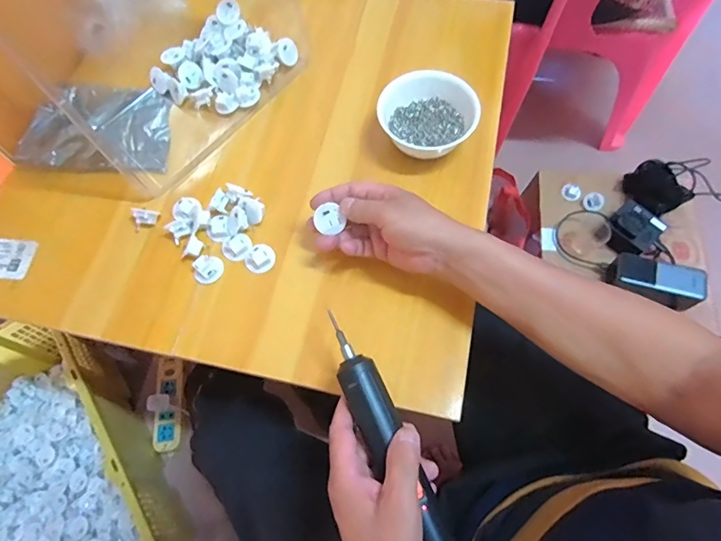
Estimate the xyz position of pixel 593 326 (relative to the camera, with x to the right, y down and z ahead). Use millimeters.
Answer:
(194, 46, 372)

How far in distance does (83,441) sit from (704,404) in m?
0.912

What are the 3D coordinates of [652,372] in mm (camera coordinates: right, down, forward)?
(228, 80, 349)

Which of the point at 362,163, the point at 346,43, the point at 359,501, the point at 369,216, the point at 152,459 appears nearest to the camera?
the point at 359,501

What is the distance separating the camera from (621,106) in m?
1.009

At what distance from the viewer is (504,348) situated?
0.482 metres

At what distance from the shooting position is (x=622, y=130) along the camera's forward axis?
1060 mm

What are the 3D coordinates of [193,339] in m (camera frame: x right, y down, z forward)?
(-0.173, 0.072, 0.464)

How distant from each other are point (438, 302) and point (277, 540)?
29.8 cm

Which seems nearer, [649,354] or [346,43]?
[649,354]

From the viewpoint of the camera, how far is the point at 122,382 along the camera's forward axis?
95.2cm

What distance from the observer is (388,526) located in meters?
0.316

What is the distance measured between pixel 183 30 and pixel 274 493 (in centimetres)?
65.8

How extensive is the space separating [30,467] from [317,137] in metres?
0.767

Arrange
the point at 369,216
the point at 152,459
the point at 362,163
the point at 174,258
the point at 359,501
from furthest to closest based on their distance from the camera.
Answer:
1. the point at 152,459
2. the point at 362,163
3. the point at 174,258
4. the point at 369,216
5. the point at 359,501

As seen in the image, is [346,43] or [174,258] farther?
[346,43]

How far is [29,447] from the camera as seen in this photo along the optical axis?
2.610ft

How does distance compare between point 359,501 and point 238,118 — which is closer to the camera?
point 359,501

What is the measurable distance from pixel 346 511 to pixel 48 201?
50.8 centimetres

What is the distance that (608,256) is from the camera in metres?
0.752

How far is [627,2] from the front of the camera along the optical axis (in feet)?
2.555

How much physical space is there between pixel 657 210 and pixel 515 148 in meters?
0.458

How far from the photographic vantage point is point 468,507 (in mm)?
440
